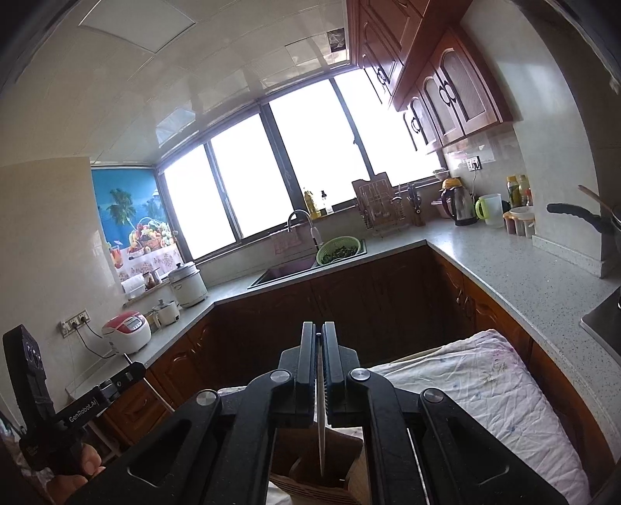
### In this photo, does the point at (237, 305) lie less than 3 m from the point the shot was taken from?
Yep.

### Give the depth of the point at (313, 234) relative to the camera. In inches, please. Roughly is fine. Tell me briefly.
Seen from the camera, the point at (313, 234) lies at a depth of 68 in.

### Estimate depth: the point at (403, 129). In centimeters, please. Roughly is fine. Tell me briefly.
The point at (403, 129) lies at roughly 158 cm from the camera.

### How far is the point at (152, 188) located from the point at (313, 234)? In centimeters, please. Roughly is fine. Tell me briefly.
Measured point to point, the point at (152, 188) and the point at (313, 234) are 179 cm apart.

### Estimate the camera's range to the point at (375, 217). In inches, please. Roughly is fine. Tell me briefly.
The camera is separated from the point at (375, 217) by 62 in.

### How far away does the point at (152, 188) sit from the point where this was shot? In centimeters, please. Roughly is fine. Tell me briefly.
The point at (152, 188) sits 197 cm from the camera.

